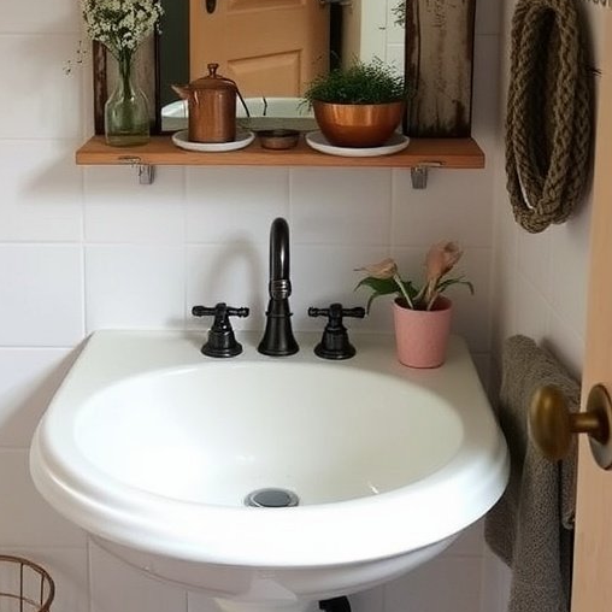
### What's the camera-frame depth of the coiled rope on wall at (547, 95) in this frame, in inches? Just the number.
76.1

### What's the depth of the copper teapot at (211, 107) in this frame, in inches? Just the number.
85.1

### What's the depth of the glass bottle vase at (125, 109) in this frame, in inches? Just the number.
86.4

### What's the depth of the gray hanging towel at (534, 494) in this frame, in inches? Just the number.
74.3

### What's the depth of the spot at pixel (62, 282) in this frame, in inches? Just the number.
90.3

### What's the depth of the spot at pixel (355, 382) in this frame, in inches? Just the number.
84.9

